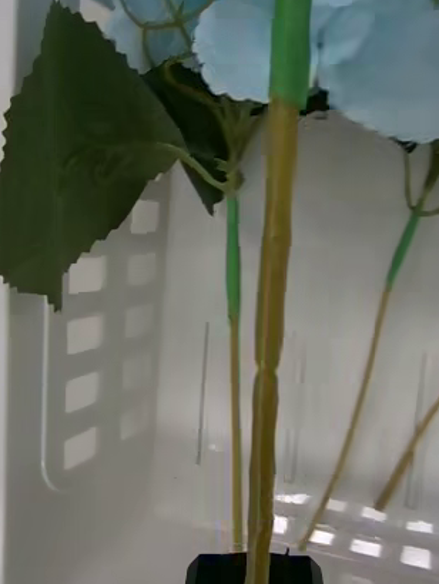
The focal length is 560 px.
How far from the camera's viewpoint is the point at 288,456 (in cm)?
27.6

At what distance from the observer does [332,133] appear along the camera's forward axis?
0.253 metres

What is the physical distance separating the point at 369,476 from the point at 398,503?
0.018 meters

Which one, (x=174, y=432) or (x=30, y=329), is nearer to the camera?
(x=30, y=329)

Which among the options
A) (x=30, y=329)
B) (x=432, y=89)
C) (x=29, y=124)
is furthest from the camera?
(x=30, y=329)

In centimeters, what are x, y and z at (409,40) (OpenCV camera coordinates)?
(4.5, -5.9, 12.8)

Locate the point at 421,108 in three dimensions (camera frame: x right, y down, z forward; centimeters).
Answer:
(4.9, -4.4, 13.2)

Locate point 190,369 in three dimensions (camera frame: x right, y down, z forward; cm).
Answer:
(-1.5, 4.0, 29.2)

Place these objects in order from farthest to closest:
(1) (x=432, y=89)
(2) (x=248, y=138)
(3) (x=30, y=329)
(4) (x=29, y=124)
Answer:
(2) (x=248, y=138), (3) (x=30, y=329), (4) (x=29, y=124), (1) (x=432, y=89)

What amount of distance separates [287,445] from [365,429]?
0.040 metres

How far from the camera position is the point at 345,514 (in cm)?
26.9

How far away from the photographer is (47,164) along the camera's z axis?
0.182m

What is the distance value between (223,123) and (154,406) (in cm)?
15.0

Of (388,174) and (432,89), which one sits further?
(388,174)

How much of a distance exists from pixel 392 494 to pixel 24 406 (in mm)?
170

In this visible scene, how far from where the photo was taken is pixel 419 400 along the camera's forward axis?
25.1cm

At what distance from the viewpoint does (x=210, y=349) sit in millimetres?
287

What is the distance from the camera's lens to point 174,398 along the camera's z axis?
11.71 inches

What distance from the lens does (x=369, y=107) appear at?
0.133m

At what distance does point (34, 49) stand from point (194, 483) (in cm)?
21.8

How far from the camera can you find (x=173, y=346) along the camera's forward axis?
0.295 metres

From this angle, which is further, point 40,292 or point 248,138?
point 248,138

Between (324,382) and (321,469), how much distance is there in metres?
0.044
